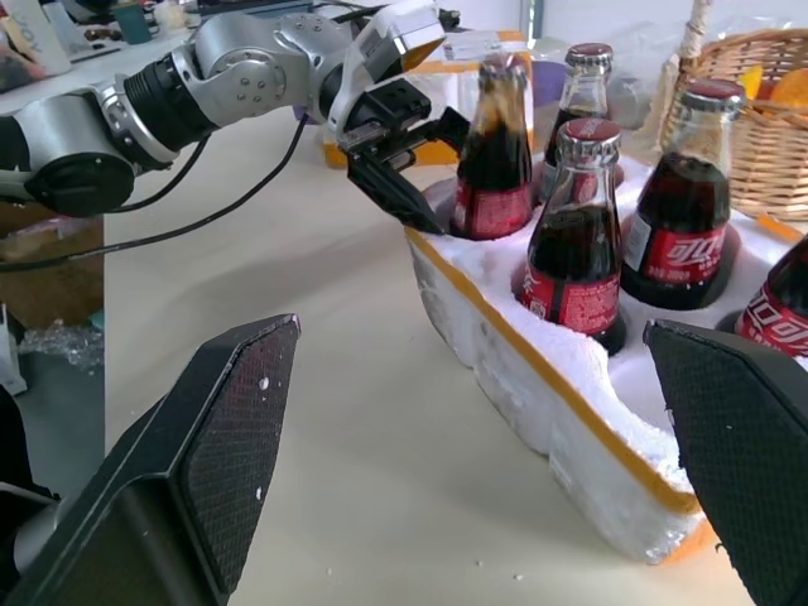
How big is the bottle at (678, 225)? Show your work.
True size ≈ 11.6 cm
Endpoints: (670, 309), (693, 81)
Size in pixels = √((693 − 670)² + (309 − 81)²) = 229 px
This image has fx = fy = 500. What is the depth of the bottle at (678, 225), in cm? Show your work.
Distance = focal length × true size ÷ size in pixels = 500 × 11.6 ÷ 229 = 25.3 cm
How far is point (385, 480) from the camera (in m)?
0.30
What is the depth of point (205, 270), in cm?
49.5
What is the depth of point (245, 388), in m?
0.07
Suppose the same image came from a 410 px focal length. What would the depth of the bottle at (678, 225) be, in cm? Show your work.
Distance = focal length × true size ÷ size in pixels = 410 × 11.6 ÷ 229 = 20.8 cm
